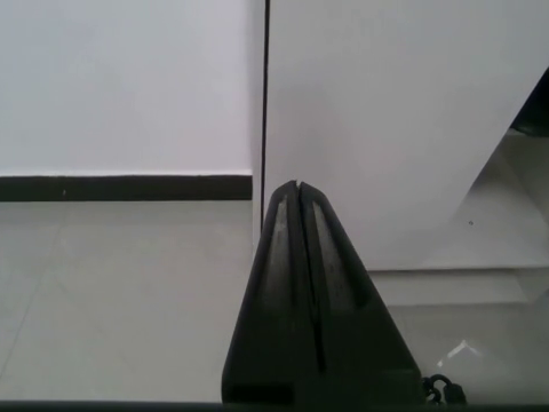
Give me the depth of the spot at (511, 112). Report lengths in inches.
Estimated at 12.9 in.
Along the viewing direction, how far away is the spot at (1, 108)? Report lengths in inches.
Roughly 22.1 in from the viewpoint.
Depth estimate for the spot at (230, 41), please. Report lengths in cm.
I'd estimate 51.1 cm.
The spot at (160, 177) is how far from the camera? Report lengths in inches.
Around 26.4 in.
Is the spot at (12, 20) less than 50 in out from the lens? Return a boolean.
true
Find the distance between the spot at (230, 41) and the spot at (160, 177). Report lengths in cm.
Estimated: 27.8 cm.
